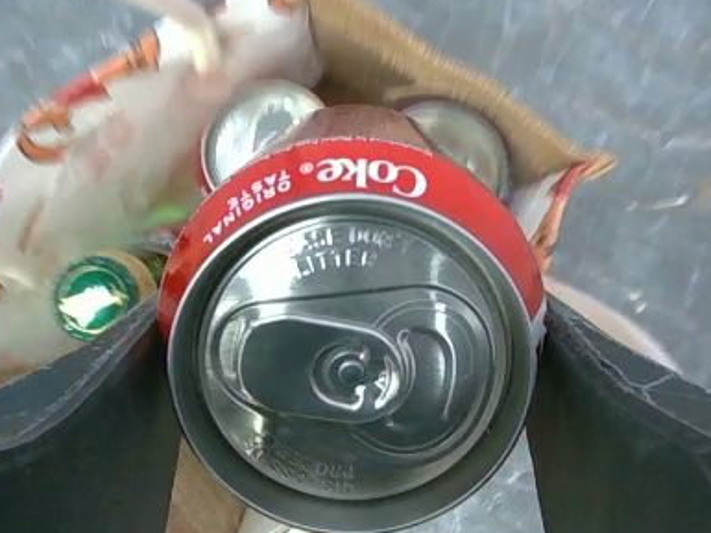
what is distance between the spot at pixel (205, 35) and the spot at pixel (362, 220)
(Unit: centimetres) 17.2 centimetres.
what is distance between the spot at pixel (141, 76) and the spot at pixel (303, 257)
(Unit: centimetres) 17.9 centimetres.
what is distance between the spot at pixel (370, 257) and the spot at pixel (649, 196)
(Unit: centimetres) 33.5 centimetres.
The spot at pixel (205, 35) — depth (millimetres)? 251 millimetres.
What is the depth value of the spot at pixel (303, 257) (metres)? 0.106 metres.
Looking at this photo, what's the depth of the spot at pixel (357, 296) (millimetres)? 107 millimetres.
